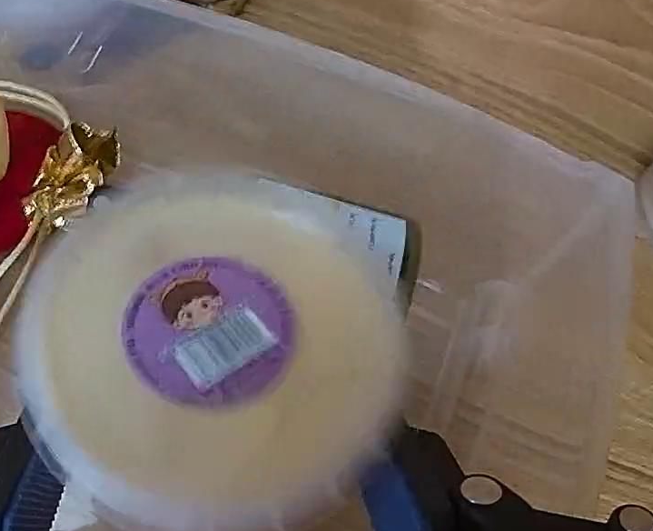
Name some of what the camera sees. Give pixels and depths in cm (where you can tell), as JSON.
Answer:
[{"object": "cream tub", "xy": [214, 357], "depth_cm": 9.9}, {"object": "clear plastic bin", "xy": [532, 203]}]

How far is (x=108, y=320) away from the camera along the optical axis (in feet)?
0.322

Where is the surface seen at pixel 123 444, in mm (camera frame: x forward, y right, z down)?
(86, -33, 30)

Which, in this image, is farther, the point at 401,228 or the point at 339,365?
the point at 401,228

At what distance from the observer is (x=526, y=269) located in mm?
169

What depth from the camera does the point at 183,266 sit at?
10.8 cm

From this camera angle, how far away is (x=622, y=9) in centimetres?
20.5

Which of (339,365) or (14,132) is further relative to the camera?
(14,132)

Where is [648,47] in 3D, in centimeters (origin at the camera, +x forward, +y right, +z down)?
(21.4, 15.4, -9.4)

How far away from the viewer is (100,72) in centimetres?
16.7

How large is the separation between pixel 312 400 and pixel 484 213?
86 mm

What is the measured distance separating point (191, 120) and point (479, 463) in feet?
0.475

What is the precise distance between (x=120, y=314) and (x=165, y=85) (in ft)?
0.292

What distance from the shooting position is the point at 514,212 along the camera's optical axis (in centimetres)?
15.2

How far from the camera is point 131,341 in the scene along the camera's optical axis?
0.097 meters

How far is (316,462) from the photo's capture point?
0.293 ft

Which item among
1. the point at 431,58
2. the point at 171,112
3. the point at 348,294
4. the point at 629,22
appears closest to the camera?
the point at 348,294
